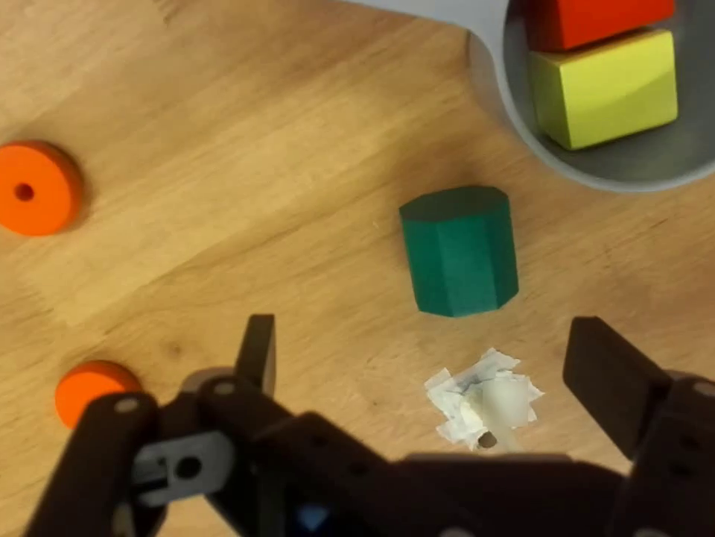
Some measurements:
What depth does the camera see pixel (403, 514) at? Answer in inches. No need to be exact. 3 inches.
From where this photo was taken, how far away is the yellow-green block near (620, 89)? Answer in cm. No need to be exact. 18 centimeters.
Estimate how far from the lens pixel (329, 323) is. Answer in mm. 236 millimeters.
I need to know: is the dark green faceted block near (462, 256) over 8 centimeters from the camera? Yes.
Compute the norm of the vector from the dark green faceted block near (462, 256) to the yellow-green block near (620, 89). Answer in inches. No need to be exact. 3 inches.
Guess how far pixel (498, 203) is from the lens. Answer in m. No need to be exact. 0.19 meters.
